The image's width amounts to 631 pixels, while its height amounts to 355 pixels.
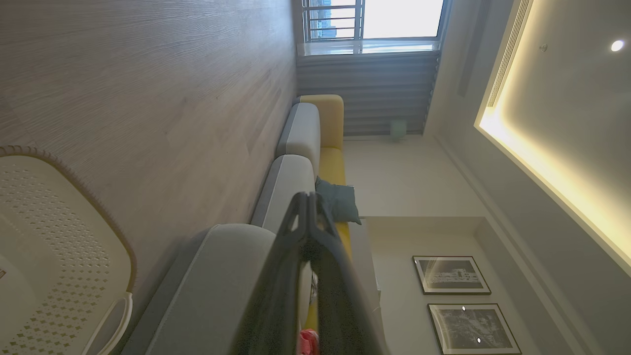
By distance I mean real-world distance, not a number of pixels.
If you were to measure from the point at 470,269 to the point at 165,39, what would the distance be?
2876mm

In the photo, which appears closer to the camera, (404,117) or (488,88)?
(488,88)

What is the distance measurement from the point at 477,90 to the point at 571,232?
1841 mm

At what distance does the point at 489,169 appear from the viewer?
8.842ft

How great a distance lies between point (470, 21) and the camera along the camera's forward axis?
2.879 meters

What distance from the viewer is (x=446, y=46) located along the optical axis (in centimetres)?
305.0

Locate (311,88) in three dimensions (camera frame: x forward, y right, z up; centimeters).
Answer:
(358.2, -2.6, 123.7)

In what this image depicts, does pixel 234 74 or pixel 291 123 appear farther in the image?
pixel 291 123

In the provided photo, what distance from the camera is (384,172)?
3.112 m

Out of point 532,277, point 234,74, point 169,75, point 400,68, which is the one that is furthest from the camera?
point 400,68

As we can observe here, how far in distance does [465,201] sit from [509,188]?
0.427 m

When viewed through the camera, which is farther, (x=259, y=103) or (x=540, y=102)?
(x=540, y=102)

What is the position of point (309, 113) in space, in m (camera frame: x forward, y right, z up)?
(2.582, -0.035, 0.615)

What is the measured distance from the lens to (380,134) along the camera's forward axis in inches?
154.74

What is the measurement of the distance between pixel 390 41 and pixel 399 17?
0.301 metres

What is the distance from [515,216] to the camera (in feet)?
7.689

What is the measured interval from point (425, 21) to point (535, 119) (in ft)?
6.229

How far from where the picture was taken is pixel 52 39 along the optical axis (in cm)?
40.6

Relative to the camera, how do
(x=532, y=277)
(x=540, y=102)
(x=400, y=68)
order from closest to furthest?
1. (x=532, y=277)
2. (x=540, y=102)
3. (x=400, y=68)

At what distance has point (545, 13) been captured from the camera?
2152 millimetres

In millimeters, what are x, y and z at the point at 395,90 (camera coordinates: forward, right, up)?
(3538, 1217, 1191)

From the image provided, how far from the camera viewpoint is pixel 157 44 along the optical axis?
0.682 metres

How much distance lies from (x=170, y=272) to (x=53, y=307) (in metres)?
0.280
